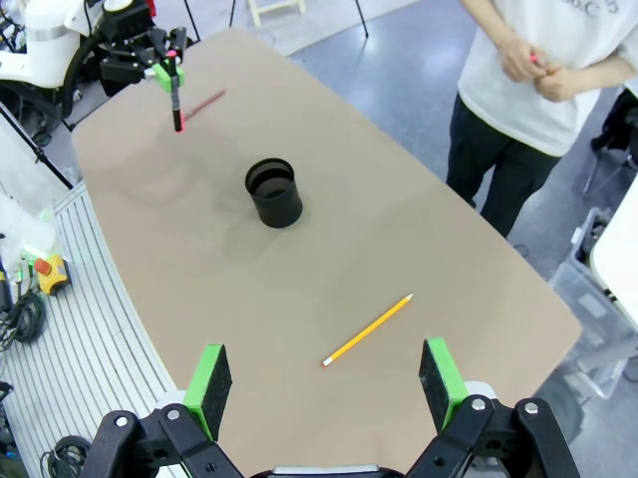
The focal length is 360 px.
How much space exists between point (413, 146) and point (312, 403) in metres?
1.624

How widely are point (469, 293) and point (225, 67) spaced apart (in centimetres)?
80.8

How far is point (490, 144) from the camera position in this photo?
0.885 meters

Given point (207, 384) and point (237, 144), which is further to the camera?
point (237, 144)

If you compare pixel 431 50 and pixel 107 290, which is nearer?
pixel 107 290

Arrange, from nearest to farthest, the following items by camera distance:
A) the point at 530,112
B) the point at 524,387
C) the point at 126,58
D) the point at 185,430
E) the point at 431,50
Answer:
the point at 185,430
the point at 126,58
the point at 524,387
the point at 530,112
the point at 431,50

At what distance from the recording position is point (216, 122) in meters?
0.772

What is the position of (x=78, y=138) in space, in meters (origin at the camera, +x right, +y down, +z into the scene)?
(-0.679, -0.308, 0.824)

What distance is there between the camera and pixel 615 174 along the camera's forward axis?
163.5cm

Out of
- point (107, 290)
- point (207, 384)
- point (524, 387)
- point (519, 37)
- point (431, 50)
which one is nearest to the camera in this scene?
point (207, 384)

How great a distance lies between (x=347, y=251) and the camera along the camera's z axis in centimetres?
61.1

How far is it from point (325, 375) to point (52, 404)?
716mm

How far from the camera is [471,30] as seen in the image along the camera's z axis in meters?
2.285

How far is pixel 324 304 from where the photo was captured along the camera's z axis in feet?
1.891

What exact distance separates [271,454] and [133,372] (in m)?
0.398

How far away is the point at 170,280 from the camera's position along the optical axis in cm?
62.1

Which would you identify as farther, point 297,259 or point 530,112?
point 530,112

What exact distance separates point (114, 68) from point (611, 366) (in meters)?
1.864

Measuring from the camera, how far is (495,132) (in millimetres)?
832

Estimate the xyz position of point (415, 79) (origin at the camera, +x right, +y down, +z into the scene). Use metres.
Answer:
(0.604, -1.075, 2.068)

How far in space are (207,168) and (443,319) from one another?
0.540 meters

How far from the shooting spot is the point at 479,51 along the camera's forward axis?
2.202 feet

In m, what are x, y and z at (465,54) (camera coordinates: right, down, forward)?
(1.024, -1.372, 2.154)
